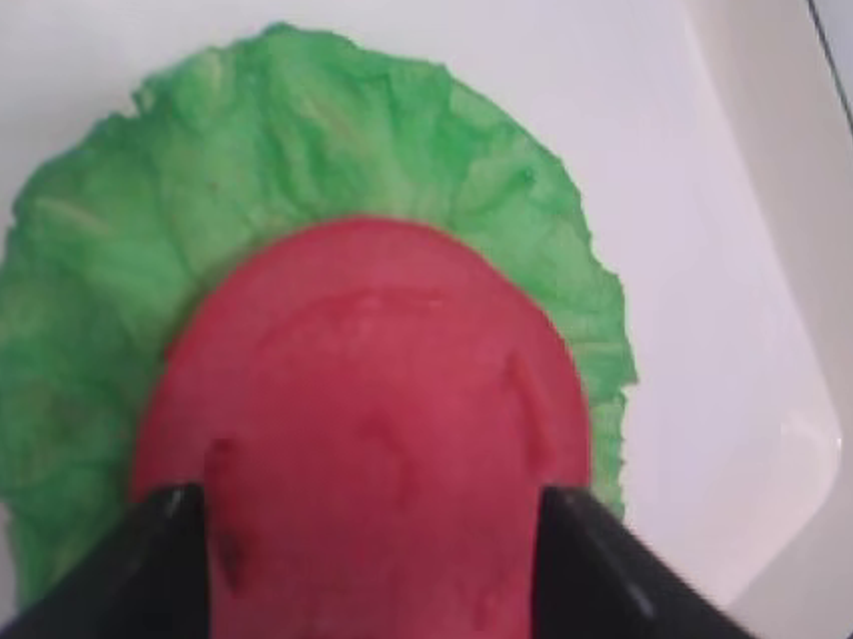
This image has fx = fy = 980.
* **depth at the tomato slice @ [365, 441]:** 13.2 centimetres.
* **sideways move to the tomato slice @ [365, 441]:** Left by 0.1 centimetres.
